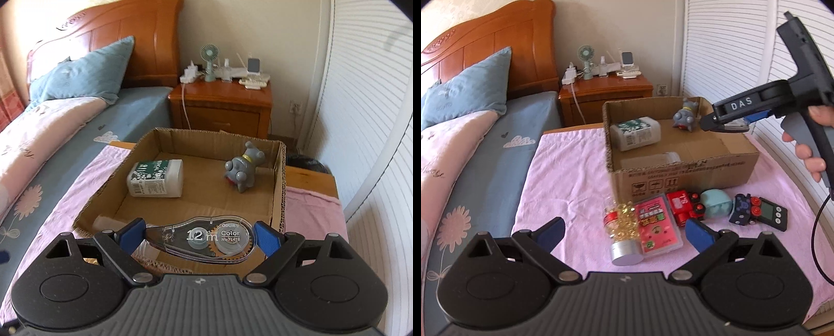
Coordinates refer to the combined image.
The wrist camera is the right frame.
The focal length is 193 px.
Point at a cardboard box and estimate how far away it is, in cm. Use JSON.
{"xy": [679, 176], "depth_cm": 26.7}
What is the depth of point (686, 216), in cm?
25.6
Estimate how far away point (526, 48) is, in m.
0.81
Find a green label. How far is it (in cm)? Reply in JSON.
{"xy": [632, 125], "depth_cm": 35.7}
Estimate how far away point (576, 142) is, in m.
0.43
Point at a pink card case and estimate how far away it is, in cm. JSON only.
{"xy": [657, 227], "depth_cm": 25.0}
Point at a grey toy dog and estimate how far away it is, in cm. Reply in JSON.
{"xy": [686, 118], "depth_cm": 41.0}
